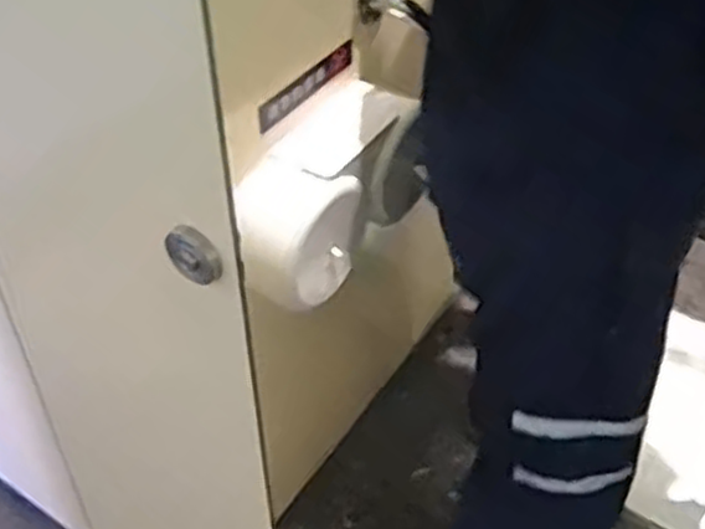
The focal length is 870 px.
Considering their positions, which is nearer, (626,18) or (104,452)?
(626,18)

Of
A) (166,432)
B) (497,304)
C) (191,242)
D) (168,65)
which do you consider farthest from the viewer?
(166,432)

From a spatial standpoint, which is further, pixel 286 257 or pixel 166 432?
pixel 166 432

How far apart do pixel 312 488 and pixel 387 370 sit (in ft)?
0.93

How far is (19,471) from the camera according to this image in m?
1.47

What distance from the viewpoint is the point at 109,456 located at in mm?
1446

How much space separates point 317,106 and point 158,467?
70.1cm

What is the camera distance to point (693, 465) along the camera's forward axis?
62.66 inches

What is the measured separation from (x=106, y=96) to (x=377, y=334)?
2.318 ft

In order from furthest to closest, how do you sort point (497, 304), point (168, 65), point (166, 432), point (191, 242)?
point (166, 432) → point (168, 65) → point (497, 304) → point (191, 242)

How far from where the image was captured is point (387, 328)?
167.0 cm

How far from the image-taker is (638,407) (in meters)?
1.00

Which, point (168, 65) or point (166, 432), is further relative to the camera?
point (166, 432)

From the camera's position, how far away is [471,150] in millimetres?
902

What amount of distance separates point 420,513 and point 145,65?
82.8 centimetres

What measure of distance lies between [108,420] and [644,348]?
2.923ft

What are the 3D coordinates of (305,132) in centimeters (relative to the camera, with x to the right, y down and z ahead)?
(-5.6, -15.9, 103.1)

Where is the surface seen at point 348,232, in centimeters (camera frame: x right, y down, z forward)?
(-0.6, -4.0, 106.6)

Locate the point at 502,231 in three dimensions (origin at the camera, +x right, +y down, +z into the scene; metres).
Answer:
(0.155, -0.035, 0.907)

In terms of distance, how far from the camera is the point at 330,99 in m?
1.06

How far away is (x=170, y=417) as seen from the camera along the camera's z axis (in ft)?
4.72

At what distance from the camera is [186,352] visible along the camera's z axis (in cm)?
141.8

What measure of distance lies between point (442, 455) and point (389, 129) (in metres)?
0.66
